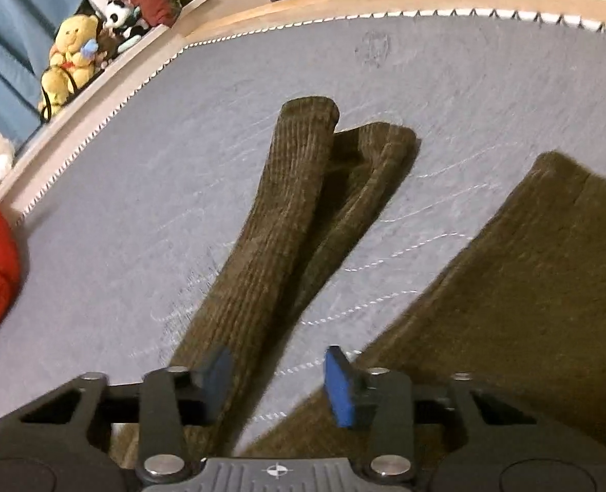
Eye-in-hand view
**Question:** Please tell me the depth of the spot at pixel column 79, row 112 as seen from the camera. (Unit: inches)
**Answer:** 41.7 inches

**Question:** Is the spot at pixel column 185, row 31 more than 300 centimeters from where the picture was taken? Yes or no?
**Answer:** no

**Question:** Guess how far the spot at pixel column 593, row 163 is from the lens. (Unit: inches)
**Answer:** 8.5 inches

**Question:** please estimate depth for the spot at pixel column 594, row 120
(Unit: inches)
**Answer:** 9.2 inches

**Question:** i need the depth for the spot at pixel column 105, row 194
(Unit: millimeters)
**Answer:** 678 millimeters

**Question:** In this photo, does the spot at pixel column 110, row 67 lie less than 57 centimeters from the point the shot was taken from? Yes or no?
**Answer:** no

